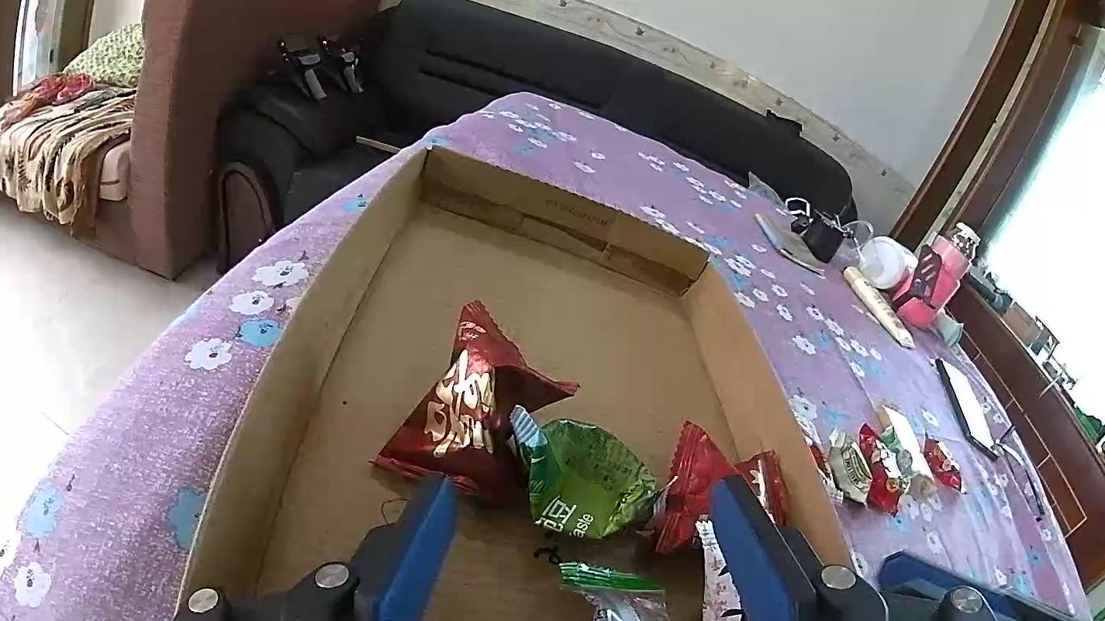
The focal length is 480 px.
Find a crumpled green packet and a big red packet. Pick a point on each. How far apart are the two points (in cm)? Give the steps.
Crumpled green packet: at (592, 488), depth ≈ 14.4 cm
Big red packet: at (467, 410), depth ≈ 14.2 cm
Gap across the image ≈ 4.5 cm
Depth gap = 14.4 - 14.2 = 0.2 cm
Distance = √(gap across the image² + depth gap²) = √(4.5² + 0.2²) = 4.5 cm
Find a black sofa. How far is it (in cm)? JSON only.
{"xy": [514, 61], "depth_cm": 132.4}
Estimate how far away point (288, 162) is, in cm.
92.9
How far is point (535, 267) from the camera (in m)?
0.275
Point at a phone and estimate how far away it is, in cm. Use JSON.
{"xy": [972, 402], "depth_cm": 47.4}
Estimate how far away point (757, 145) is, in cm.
148.9
